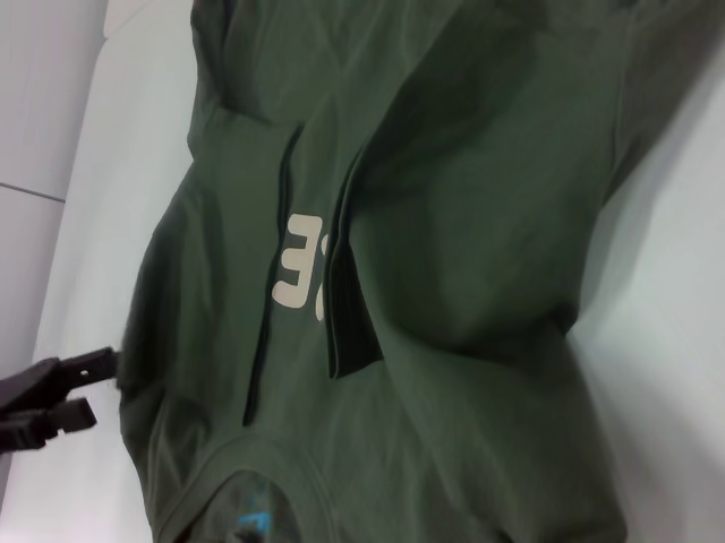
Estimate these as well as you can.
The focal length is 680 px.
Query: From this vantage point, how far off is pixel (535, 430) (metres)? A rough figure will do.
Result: 0.23 m or so.
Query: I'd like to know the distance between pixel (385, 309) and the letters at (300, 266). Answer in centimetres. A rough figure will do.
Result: Just about 14 cm.
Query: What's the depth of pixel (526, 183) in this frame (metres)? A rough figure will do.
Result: Somewhere near 0.26 m.
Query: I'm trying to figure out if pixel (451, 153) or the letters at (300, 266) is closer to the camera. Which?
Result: Pixel (451, 153).
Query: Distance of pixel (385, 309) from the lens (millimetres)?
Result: Roughly 254 mm.
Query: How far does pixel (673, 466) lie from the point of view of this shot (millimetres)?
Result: 206 mm or so.
